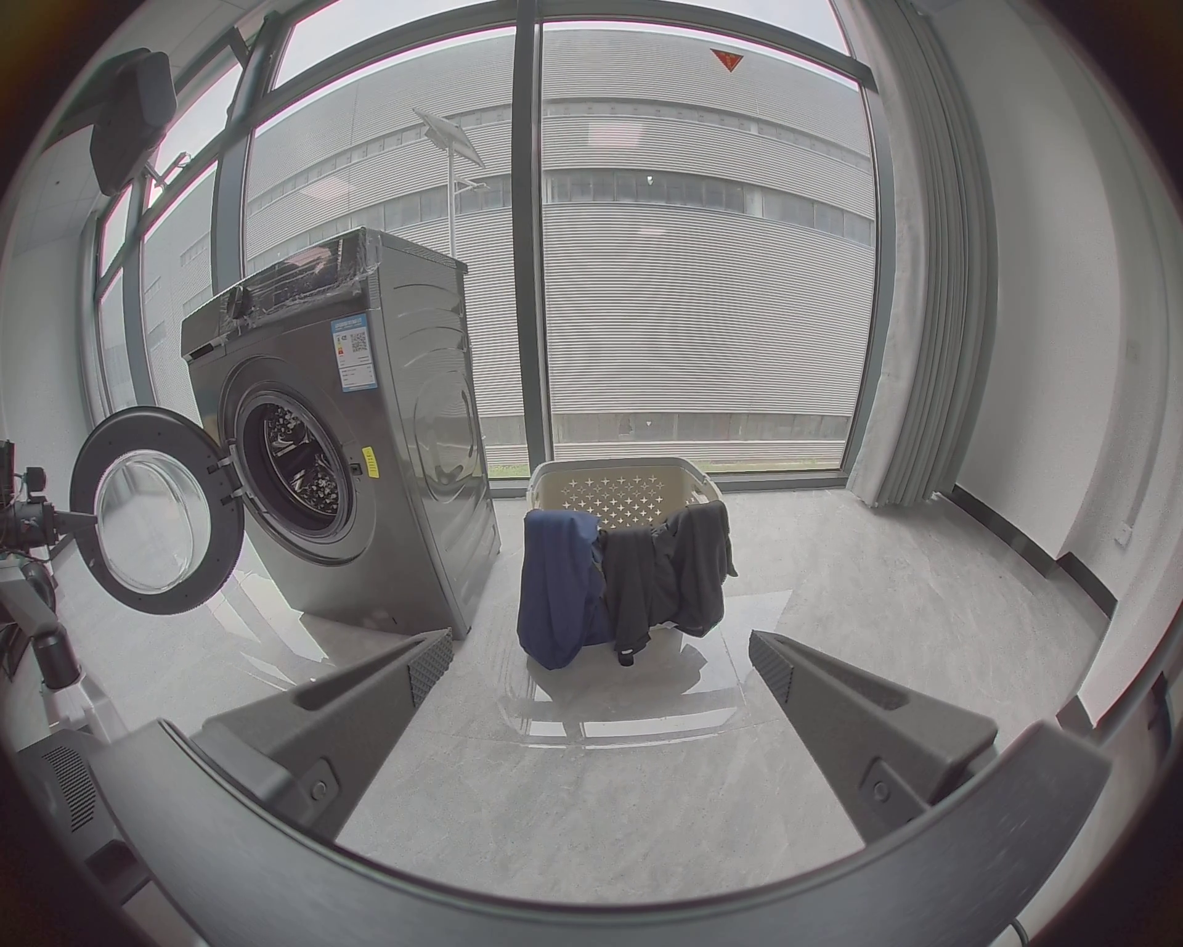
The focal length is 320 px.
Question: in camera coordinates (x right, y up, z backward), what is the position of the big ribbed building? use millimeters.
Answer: 419, 986, -894

